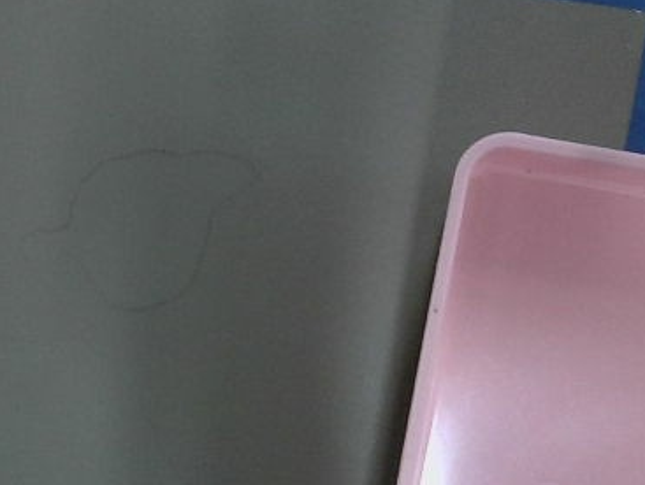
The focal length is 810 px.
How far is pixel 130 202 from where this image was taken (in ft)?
1.14

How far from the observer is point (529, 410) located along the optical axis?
1.113ft

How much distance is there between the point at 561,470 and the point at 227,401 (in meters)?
0.14

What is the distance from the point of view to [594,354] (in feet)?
1.10

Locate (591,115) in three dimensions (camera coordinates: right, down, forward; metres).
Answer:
(0.109, -0.052, 0.327)

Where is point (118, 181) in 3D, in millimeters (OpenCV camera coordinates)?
(-88, -26, 348)

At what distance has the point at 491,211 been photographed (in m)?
0.33

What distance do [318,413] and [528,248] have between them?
11.2cm

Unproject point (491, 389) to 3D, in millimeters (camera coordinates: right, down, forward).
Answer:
(69, 60, 340)

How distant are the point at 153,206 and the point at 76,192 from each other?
0.04m

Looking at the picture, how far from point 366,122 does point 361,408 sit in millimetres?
121

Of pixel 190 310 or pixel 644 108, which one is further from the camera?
pixel 190 310

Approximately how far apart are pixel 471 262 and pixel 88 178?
6.56 inches

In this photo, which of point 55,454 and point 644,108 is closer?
point 644,108

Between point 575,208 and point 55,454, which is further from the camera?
point 55,454

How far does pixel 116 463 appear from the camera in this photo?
0.36 meters

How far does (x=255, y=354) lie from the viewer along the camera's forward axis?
351 mm

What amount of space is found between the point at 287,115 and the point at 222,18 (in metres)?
0.05

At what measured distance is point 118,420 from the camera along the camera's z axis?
360 millimetres

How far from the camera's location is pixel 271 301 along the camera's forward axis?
0.35 metres

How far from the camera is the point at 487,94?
33.0cm
